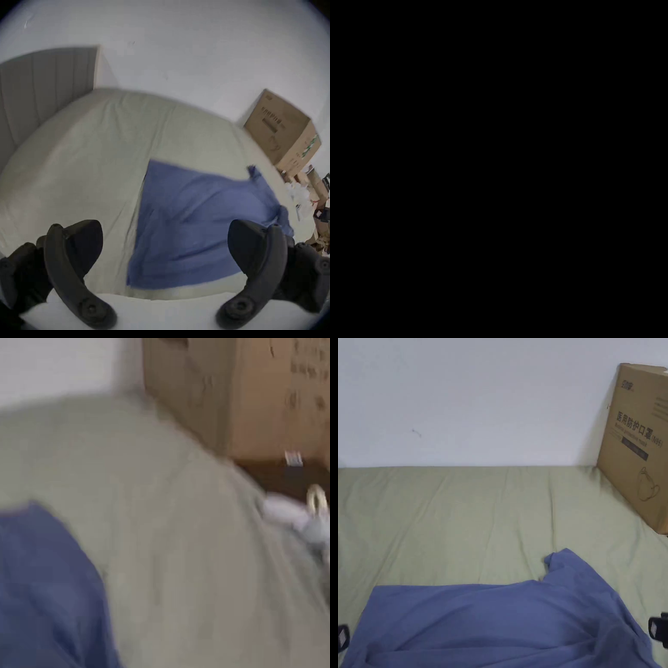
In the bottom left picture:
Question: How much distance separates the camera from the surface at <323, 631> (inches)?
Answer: 12.1

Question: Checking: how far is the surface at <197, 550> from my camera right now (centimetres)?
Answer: 38.8

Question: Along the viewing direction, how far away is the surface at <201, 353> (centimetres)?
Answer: 61.3

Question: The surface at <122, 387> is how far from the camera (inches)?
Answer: 41.0

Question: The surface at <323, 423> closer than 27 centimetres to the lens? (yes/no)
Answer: no

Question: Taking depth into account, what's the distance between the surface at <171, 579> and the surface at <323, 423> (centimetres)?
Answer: 54.2

